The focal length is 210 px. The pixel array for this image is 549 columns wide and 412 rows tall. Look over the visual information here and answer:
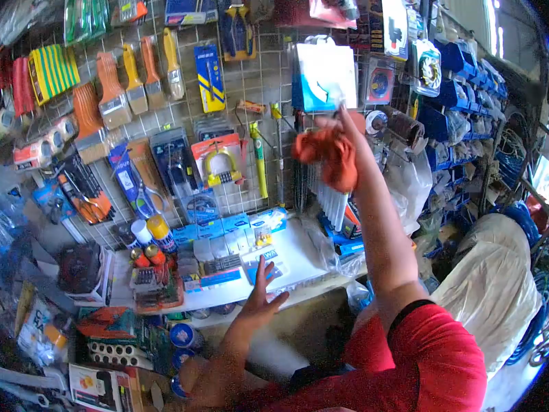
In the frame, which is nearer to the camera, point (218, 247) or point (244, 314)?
point (244, 314)

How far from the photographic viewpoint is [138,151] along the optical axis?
47.5 cm

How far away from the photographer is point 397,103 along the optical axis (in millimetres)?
672

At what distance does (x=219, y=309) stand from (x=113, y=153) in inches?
30.64

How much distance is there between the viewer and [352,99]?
37.8 cm

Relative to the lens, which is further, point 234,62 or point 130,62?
point 234,62

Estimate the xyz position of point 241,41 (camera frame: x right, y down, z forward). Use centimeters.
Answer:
(-7.3, -38.8, 38.7)

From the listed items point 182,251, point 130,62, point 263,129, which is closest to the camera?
point 130,62

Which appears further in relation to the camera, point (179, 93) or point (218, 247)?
point (218, 247)

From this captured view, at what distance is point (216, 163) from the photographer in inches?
18.93

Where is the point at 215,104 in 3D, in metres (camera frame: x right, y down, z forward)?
(-0.138, -0.241, 0.451)

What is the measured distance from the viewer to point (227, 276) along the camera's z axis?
2.283ft

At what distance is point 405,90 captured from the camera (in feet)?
2.033

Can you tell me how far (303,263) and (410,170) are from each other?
536 mm

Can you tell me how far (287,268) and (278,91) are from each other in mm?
580

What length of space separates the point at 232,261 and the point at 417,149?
0.772 metres

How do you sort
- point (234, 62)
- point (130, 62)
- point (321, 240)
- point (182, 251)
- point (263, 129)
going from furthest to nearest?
point (321, 240) → point (182, 251) → point (263, 129) → point (234, 62) → point (130, 62)

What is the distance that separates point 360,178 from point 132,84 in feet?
1.738

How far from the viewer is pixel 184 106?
495 mm

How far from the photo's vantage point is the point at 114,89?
32.0 centimetres

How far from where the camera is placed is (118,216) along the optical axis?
0.640m

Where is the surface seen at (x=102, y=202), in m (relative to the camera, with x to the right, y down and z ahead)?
(-0.497, -0.005, 0.465)

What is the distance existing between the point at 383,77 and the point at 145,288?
1.090 m
